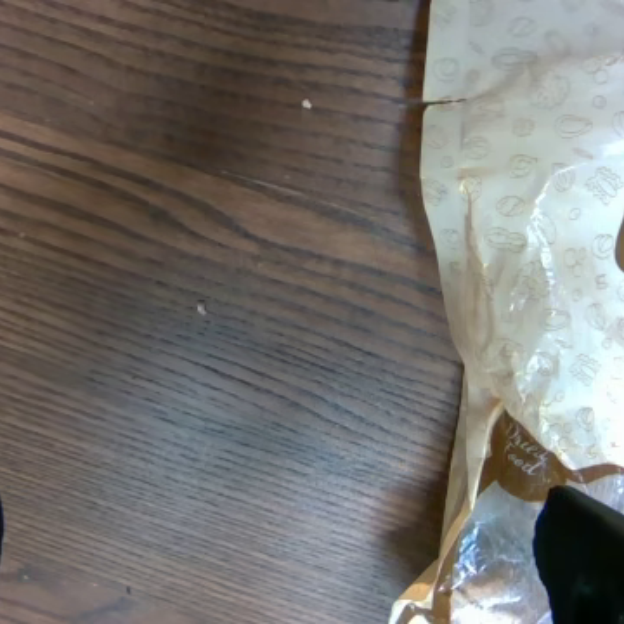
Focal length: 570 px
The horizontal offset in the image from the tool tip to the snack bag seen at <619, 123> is 2.9 inches to the right.
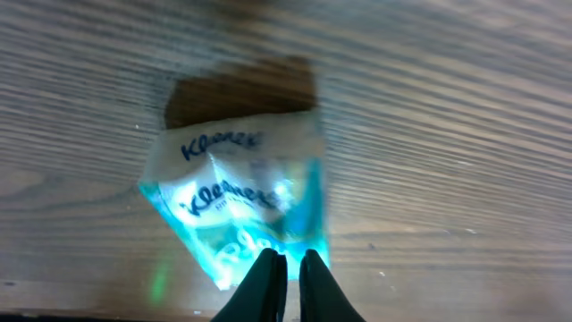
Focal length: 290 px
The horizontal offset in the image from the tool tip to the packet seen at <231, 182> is 0.6 inches to the left.
